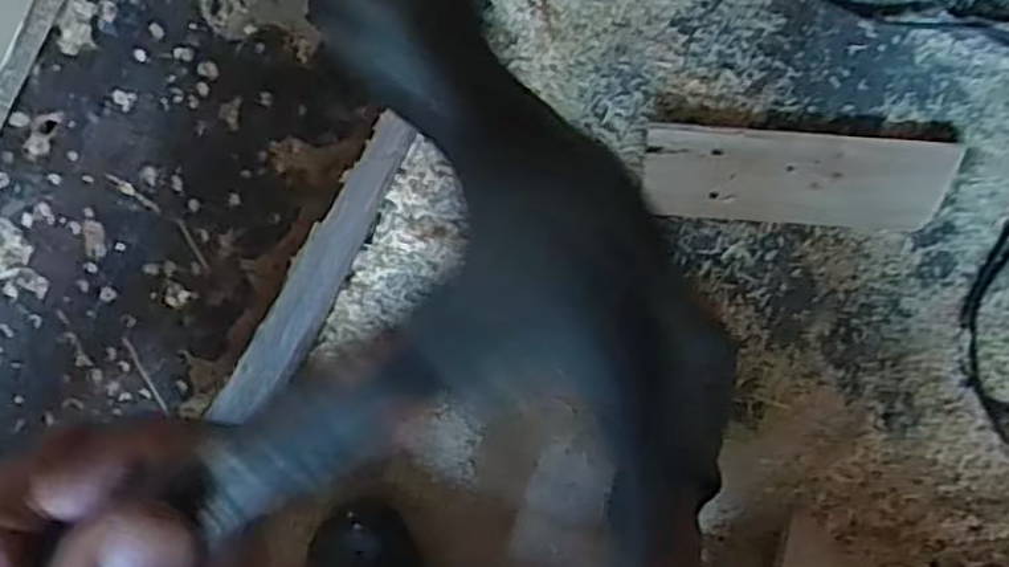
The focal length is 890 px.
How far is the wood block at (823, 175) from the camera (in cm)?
106.1
